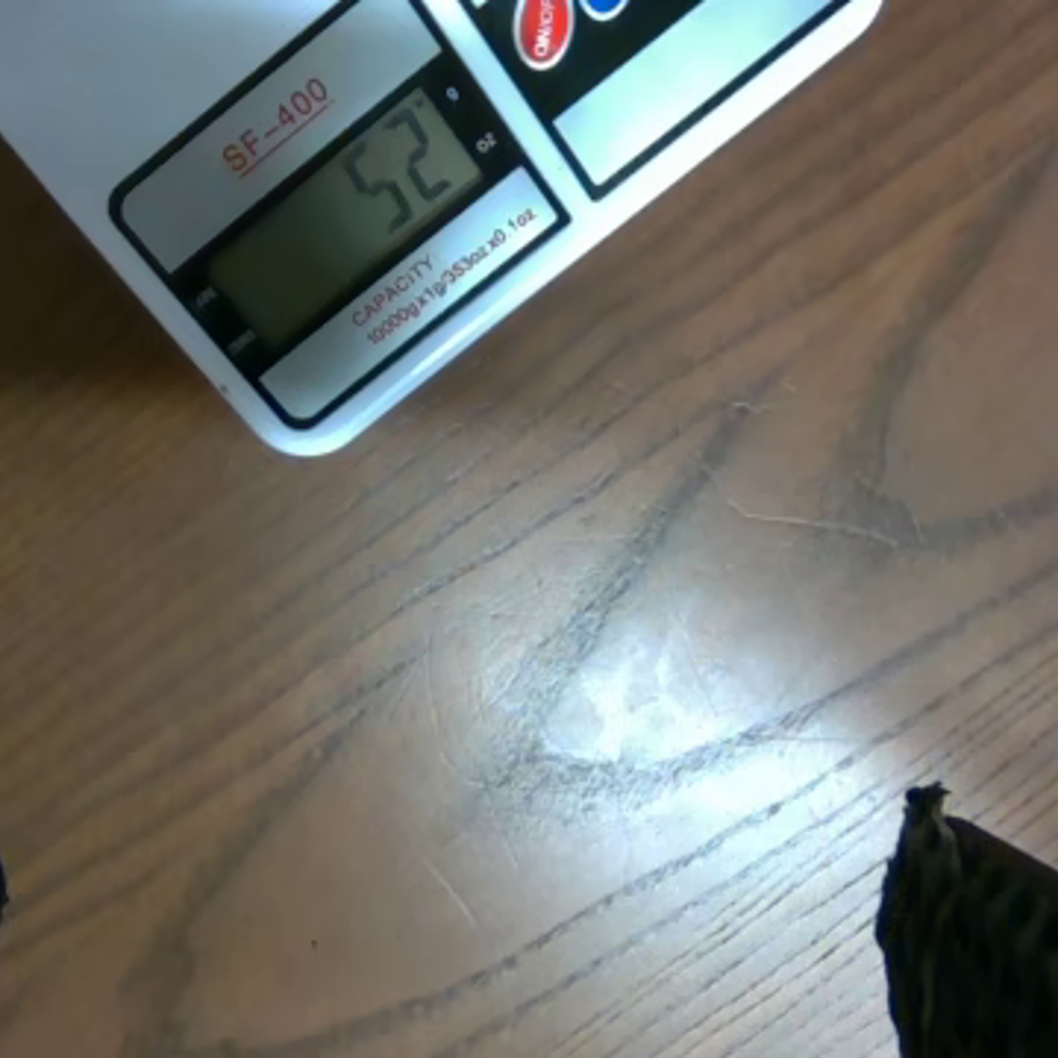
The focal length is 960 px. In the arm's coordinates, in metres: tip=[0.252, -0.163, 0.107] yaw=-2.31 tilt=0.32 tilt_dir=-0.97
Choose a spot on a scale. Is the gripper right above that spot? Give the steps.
Scale: pixel (336, 166)
Going straight down, the gripper lands at: (404, 605)
Error right in the image ≈ -0.014 m
Error up in the image ≈ 0.089 m
Image right, in the arm's axes = (cos(yaw), sin(yaw)) = (cos(-2.31), sin(-2.31)) = (-0.674, -0.739)
Image up, in the arm's axes = (-sin(yaw), cos(yaw)) = (0.739, -0.674)
Move = error right × image right + error up × image up = -0.014 × (-0.674, -0.739) + 0.089 × (0.739, -0.674) = (0.075, -0.050) m
Target = tip + move = (0.252, -0.163) + (0.075, -0.050) = (0.327, -0.213) m
Length of the move = √(0.075² + (-0.050)²) = 0.090 m
Lined up (within 0.02 m)? 0.090 ≥ 0.02, so no
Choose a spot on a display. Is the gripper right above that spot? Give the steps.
Display: pixel (395, 177)
Going straight down, the gripper lands at: (404, 605)
Error right in the image ≈ -0.003 m
Error up in the image ≈ 0.087 m
Image right, in the arm's axes = (cos(yaw), sin(yaw)) = (cos(-2.31), sin(-2.31)) = (-0.674, -0.739)
Image up, in the arm's axes = (-sin(yaw), cos(yaw)) = (0.739, -0.674)
Move = error right × image right + error up × image up = -0.003 × (-0.674, -0.739) + 0.087 × (0.739, -0.674) = (0.066, -0.056) m
Target = tip + move = (0.252, -0.163) + (0.066, -0.056) = (0.318, -0.219) m
Length of the move = √(0.066² + (-0.056)²) = 0.087 m
Lined up (within 0.02 m)? 0.087 ≥ 0.02, so no
